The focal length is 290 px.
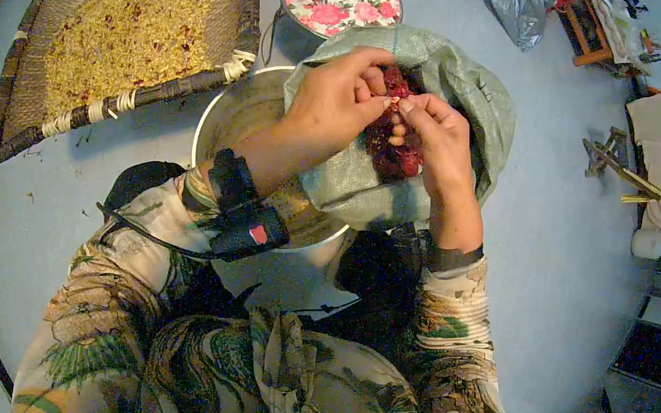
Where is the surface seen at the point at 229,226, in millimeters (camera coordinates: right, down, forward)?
(-89, 16, 241)

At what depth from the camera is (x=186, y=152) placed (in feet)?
1.262

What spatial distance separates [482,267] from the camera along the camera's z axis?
288mm

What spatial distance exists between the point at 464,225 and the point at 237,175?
23.3 centimetres

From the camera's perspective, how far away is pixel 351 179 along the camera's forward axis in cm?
44.7

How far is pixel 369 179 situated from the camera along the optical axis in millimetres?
455

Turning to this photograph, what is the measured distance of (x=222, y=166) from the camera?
0.787 ft

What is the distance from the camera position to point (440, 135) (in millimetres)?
268

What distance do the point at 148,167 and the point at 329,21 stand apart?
446mm

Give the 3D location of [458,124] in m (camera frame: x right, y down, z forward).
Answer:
(0.133, -0.088, 0.270)

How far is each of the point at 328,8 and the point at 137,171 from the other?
1.590 ft

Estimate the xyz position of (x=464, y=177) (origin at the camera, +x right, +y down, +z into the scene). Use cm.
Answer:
(13.7, -3.1, 27.2)

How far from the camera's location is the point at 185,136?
383 millimetres

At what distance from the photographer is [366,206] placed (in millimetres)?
406

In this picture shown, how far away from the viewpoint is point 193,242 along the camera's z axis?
232 millimetres
